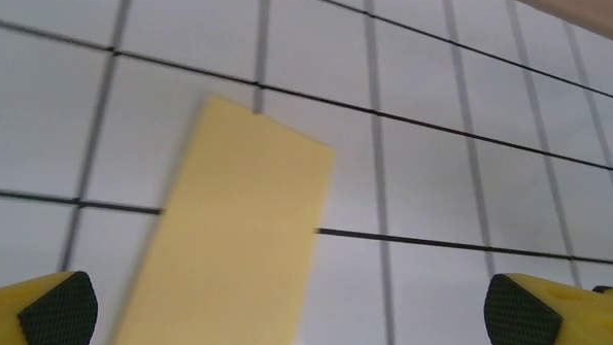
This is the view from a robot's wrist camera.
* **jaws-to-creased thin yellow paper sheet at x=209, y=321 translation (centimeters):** left: 4.4, down: 11.8, forward: 9.0
